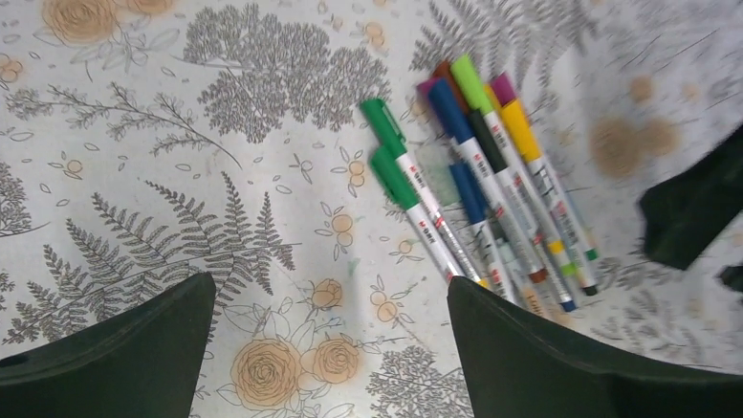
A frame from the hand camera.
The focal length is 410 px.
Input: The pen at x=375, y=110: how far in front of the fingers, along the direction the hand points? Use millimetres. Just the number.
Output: 142
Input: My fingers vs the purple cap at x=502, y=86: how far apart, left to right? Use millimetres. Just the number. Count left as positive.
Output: -111
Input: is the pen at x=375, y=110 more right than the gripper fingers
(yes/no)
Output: yes
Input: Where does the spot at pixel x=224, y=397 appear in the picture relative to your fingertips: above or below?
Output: below
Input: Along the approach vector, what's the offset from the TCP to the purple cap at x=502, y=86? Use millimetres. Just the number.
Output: 170
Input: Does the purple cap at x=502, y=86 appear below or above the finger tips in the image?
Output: above
